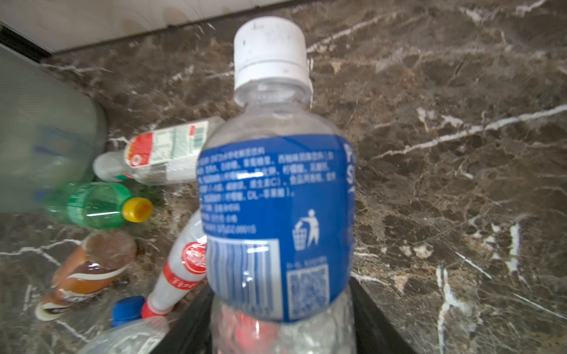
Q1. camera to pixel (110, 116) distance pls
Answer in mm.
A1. I'd say 368 mm.

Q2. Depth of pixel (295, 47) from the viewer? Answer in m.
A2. 0.075 m or so.

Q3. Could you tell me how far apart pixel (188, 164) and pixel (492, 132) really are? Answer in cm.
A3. ~32.0 cm

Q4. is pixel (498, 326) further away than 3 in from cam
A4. yes

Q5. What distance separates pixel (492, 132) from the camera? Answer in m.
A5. It's roughly 0.198 m from the lens.

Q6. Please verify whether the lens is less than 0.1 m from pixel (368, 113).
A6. no

